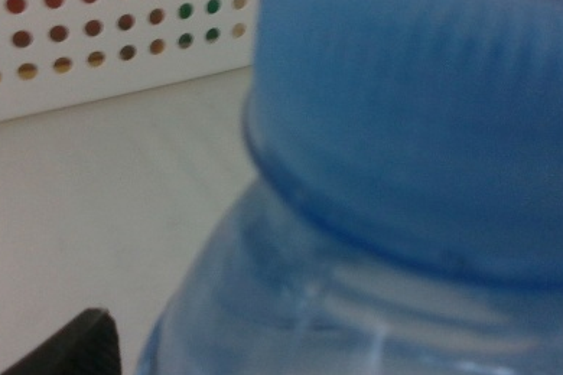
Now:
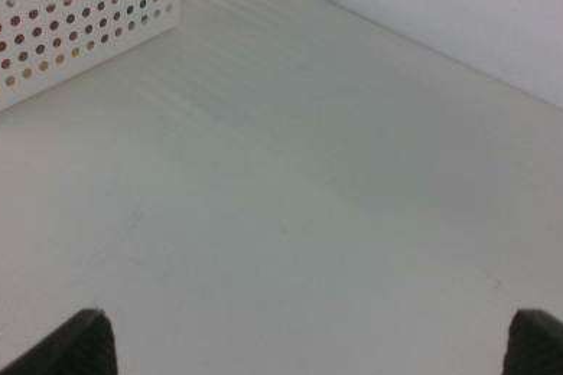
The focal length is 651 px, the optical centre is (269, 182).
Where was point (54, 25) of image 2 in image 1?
[20, 5]
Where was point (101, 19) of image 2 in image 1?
[123, 16]
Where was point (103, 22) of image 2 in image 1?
[126, 22]
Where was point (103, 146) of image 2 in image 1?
[25, 254]
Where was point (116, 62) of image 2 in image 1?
[143, 99]
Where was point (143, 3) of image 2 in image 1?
[212, 6]
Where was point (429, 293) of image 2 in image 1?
out of view
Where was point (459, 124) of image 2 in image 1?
out of view
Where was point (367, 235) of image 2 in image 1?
out of view
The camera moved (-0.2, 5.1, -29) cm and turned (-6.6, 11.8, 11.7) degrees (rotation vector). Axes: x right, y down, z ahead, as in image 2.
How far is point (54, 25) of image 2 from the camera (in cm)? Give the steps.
In image 1: (20, 5)
Lens distortion: small
Corrected for the turn = (20, 5) rotated by (6.6, -11.8, -11.7) degrees = (-208, -26)
Shift in x = -208 - 54 = -262 px
Pixels from centre = -208 - 269 = -477 px
Depth = (focal length · move right - pixels from centre · move ahead) / shift = (651 · (-0.2) - (-477) · (-29)) / (-262) = (-130.2 - 13833) / (-262) = -13963.2 / (-262) = 53.3 cm
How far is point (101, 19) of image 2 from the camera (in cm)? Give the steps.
In image 1: (123, 16)
Lens distortion: small
Corrected for the turn = (123, 16) rotated by (6.6, -11.8, -11.7) degrees = (-78, -31)
Shift in x = -78 - 101 = -179 px
Pixels from centre = -78 - 269 = -347 px
Depth = (focal length · move right - pixels from centre · move ahead) / shift = (651 · (-0.2) - (-347) · (-29)) / (-179) = (-130.2 - 10063) / (-179) = -10193.2 / (-179) = 56.9 cm
